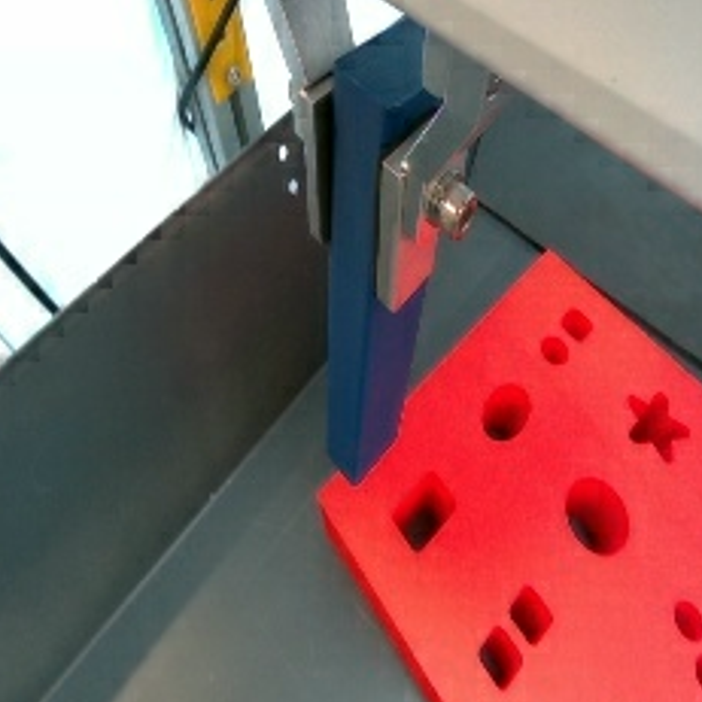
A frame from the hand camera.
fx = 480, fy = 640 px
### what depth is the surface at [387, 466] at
30 centimetres, roughly.

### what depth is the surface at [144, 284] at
27 centimetres, roughly.

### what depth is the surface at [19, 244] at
29 centimetres, roughly.

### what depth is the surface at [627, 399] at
31 centimetres, roughly.

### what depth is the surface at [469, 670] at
25 centimetres, roughly.

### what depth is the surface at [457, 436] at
31 centimetres, roughly.

